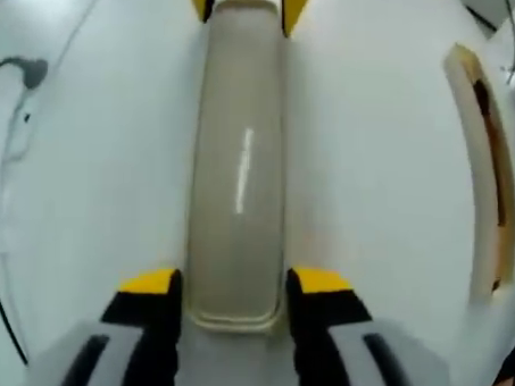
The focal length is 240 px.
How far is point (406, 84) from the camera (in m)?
0.15
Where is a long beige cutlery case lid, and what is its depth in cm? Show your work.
Location: (238, 169)
Edge pixels: (194, 165), (282, 165)
Span in the image = 282 − 194 = 88 px
Physical span ≈ 4.9 cm
Depth = focal length × physical span / span in the image = 240 × 4.9 / 88 = 13.4 cm
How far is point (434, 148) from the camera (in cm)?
13.3
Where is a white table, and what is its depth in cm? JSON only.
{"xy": [93, 192], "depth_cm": 14.2}
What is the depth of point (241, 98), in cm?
14.0
